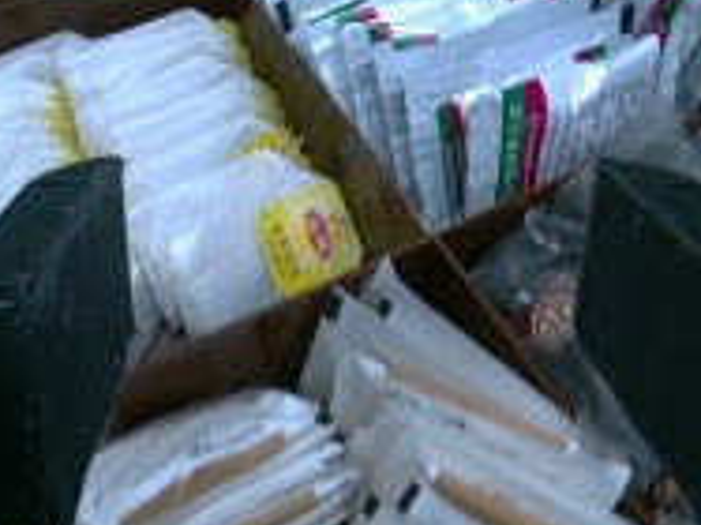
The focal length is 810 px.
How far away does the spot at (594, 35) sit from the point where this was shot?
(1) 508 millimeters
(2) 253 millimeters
2
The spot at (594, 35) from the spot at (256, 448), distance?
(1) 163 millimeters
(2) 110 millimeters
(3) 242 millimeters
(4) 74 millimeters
1
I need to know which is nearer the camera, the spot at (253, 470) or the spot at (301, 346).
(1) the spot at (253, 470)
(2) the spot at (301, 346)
1
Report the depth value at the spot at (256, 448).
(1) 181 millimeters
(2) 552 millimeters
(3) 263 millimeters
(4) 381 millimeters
1
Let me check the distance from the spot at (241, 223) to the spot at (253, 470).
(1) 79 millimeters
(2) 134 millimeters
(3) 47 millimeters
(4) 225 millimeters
1
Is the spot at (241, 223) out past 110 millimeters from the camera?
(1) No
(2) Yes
2
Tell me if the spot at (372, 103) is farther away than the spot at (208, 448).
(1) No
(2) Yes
2
